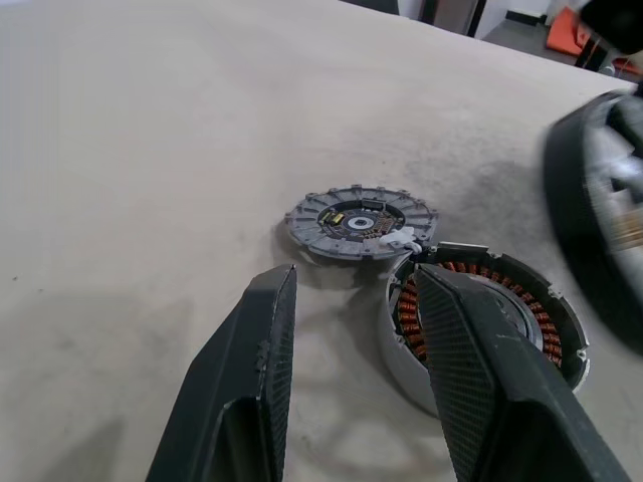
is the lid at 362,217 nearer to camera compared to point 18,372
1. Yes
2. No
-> 2
